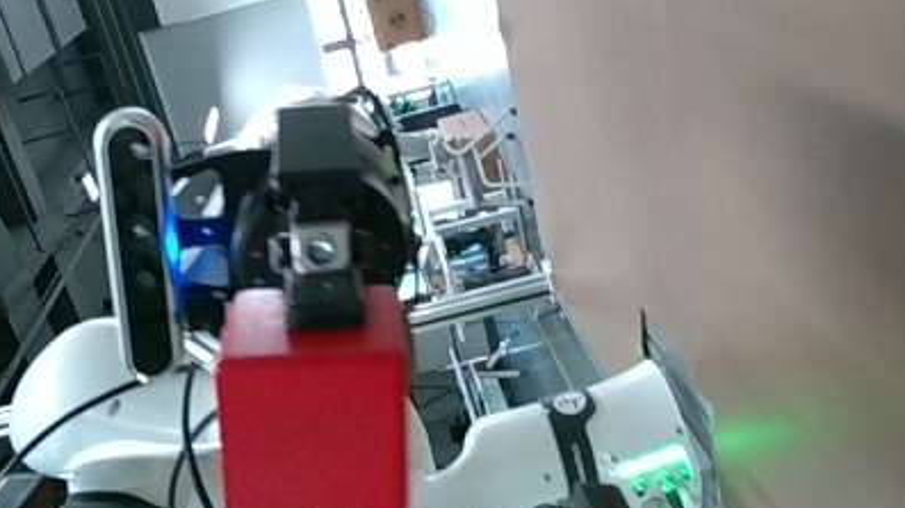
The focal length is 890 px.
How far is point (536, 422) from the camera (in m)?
0.93
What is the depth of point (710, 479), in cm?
88.4
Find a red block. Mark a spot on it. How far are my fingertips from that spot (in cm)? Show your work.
Where the fingertips would meet: pixel (321, 502), depth ~ 16.4 cm
Red block: pixel (352, 472), depth ~ 32.8 cm
Forward = object depth - fingertip depth = 32.8 - 16.4 = 16.4 cm
Right of the fingertips ~ 0.1 cm
Down from the fingertips ~ 4.9 cm
Total distance = sqrt(forward**2 + right**2 + down**2) = sqrt(16.4**2 + 0.1**2 + 4.9**2) = 17.1 cm
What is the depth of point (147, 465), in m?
0.63
